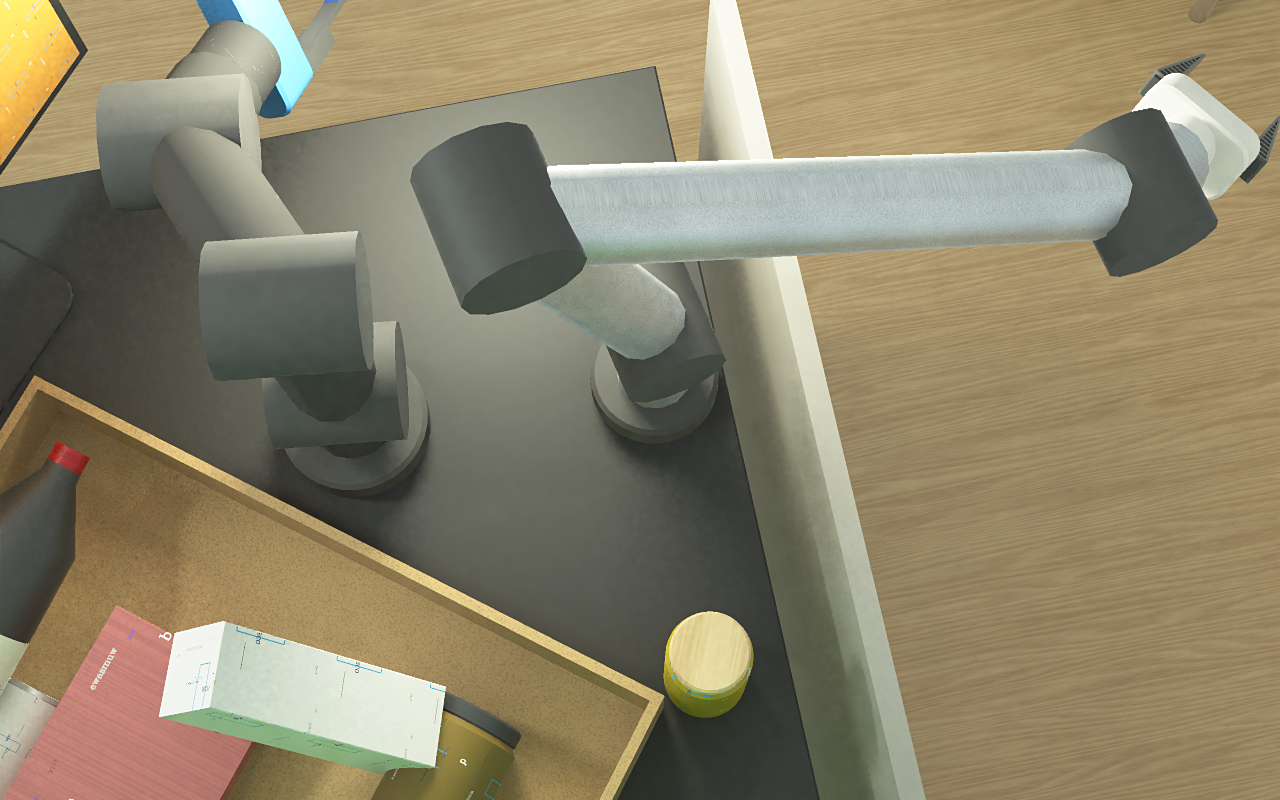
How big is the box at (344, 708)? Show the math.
Physical span ≈ 22.2 cm
Opposite edges: (169, 663), (439, 733)
Span in pixels = sqrt((439 - 169)^2 + (733 - 663)^2) = 279 px
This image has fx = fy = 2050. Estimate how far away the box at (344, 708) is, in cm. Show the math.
Distance from the camera = focal length * physical span / span in pixels = 2050 * 22.2 / 279 = 163.1 cm
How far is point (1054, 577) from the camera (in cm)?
271.1
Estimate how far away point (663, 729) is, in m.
1.736
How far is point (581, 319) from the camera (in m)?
1.468
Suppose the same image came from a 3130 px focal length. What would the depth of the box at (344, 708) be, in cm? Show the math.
Distance from the camera = focal length * physical span / span in pixels = 3130 * 22.2 / 279 = 249.1 cm
